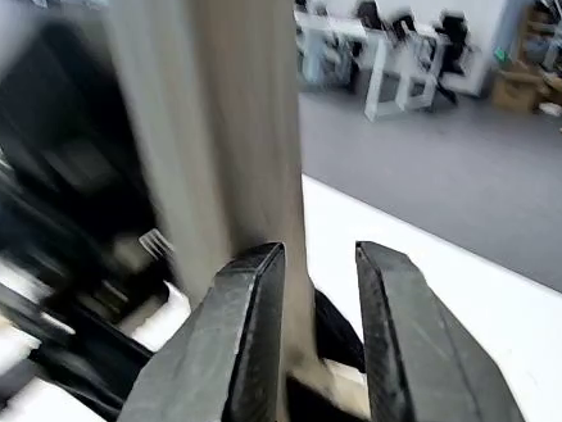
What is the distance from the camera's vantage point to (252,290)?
71mm

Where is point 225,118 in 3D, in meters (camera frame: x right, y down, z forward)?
(-0.011, -0.019, 0.084)

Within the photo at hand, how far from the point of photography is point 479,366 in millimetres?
56

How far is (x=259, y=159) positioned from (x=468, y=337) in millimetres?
58

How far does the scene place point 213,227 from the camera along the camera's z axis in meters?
0.092

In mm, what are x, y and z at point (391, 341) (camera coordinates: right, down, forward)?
(18, 21, 59)

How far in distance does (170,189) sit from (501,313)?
35.5 cm

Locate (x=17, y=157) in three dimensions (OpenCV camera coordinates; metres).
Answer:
(-0.076, -0.015, 0.124)

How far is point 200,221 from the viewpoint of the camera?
0.093 metres

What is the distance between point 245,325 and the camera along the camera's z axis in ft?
0.213

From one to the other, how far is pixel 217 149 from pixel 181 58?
0.018 m

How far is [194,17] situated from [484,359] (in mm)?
77

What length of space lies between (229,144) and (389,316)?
0.161 feet

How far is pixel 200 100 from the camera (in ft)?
0.265

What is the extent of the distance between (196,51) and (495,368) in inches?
2.98

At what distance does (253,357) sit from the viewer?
2.47 inches

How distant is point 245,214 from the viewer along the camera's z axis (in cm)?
9.4

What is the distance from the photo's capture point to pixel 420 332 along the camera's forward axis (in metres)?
0.060
